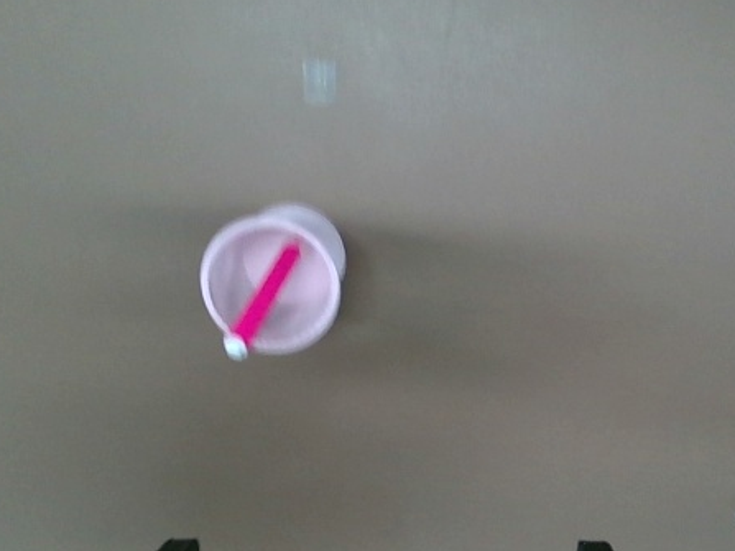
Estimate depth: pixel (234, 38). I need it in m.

roughly 0.490 m

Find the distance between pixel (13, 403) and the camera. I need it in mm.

roughly 568 mm

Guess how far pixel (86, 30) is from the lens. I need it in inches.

roughly 19.4 in

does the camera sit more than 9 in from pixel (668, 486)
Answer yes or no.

yes

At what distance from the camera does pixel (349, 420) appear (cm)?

roughly 56.0 cm

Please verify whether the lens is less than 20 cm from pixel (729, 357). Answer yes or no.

no

